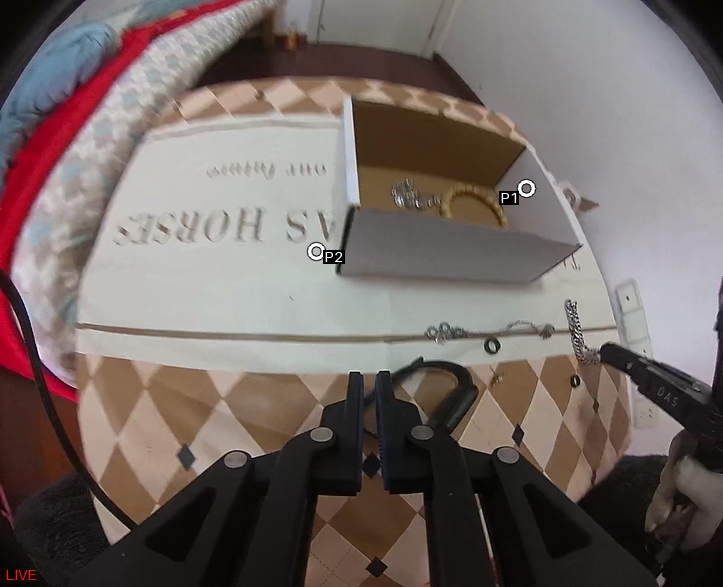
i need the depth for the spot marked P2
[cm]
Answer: 19.4
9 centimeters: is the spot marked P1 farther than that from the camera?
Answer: yes
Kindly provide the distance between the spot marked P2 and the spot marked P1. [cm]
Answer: 20.2
